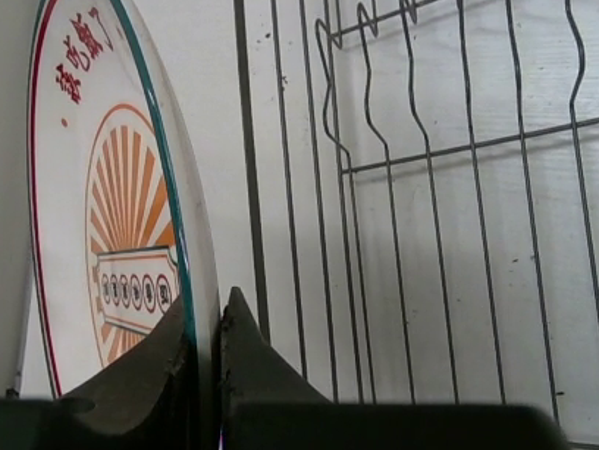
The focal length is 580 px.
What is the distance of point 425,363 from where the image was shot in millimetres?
431

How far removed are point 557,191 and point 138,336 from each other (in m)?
0.304

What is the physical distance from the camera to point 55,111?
0.218m

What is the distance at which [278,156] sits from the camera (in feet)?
1.678

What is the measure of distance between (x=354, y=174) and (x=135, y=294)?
0.305 m

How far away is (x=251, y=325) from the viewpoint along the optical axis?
115 mm

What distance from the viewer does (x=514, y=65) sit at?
0.405 meters

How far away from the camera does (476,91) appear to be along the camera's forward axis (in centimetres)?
42.0

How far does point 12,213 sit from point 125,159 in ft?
2.223

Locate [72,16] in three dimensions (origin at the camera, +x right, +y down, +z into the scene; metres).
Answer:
(-0.074, -0.068, 0.181)

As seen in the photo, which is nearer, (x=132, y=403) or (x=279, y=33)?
(x=132, y=403)

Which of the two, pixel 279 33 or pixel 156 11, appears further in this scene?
pixel 156 11

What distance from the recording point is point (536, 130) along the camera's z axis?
39.8 cm

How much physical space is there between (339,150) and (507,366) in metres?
0.205

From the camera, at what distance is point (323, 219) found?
48.3cm

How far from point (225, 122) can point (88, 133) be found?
1.144 feet

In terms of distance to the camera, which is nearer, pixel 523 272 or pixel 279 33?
pixel 523 272

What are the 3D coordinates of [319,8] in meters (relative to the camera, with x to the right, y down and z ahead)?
(0.016, -0.184, 0.495)

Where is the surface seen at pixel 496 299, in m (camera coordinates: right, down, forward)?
(0.134, 0.051, 0.406)

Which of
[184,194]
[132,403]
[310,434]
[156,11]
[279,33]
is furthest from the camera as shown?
[156,11]

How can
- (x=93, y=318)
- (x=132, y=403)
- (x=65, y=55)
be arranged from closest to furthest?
(x=132, y=403), (x=65, y=55), (x=93, y=318)

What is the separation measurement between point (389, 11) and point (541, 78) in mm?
128

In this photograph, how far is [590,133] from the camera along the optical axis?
381mm
